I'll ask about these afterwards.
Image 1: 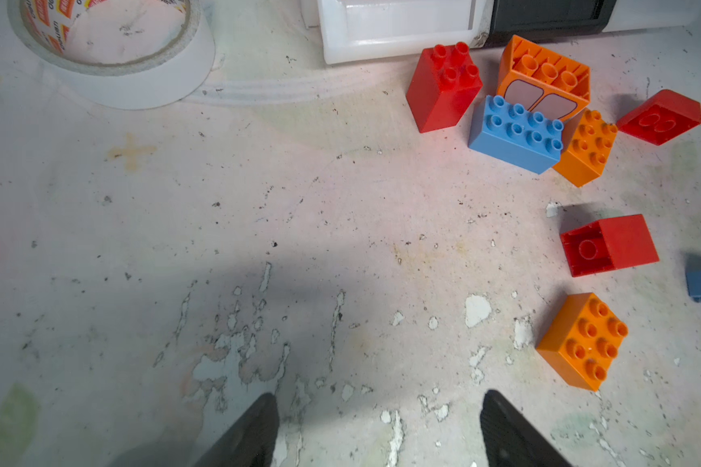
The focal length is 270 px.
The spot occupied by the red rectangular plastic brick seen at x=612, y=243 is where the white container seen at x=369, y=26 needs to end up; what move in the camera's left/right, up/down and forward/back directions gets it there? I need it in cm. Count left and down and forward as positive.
[-15.7, 12.8, 0.5]
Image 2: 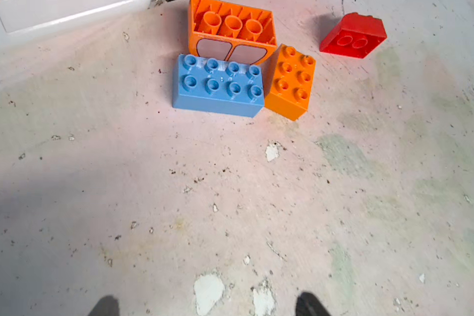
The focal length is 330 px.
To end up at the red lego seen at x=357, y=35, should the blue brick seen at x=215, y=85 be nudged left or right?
right
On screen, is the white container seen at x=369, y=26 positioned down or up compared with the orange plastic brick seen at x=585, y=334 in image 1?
up
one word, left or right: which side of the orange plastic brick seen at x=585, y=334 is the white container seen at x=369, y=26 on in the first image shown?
left
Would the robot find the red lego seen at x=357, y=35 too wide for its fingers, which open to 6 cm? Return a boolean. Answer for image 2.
false
